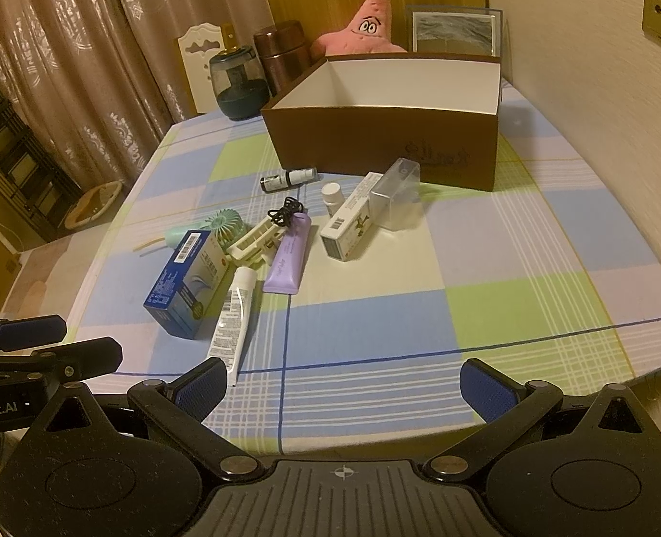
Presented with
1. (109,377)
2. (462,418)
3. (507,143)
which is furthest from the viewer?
(507,143)

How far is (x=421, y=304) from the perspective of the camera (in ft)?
1.19

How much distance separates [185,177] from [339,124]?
351mm

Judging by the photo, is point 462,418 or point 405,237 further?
point 405,237

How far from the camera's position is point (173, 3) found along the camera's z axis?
119.8 centimetres

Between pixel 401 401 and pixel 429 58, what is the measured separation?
1.840 ft

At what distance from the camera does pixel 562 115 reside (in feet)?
1.62

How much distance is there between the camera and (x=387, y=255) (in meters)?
0.42

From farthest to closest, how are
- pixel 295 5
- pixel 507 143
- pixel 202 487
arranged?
pixel 295 5 → pixel 507 143 → pixel 202 487

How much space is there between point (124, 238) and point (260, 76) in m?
0.46

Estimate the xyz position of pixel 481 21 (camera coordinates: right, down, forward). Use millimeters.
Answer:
(315, -528, 584)

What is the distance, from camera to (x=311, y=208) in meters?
0.50

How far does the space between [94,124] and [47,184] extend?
1.963ft

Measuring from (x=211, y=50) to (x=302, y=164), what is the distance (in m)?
0.94

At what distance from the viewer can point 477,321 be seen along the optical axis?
1.097ft

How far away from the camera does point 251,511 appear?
0.148 feet

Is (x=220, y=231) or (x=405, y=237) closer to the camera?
(x=405, y=237)

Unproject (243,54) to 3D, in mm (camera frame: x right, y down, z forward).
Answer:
(-191, -462, 664)

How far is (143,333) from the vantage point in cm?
41.7

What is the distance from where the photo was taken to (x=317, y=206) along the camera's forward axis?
502 mm

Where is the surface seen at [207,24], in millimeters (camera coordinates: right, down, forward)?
(-459, -896, 1046)

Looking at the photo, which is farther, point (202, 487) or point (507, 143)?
point (507, 143)

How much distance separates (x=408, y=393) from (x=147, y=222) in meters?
0.52
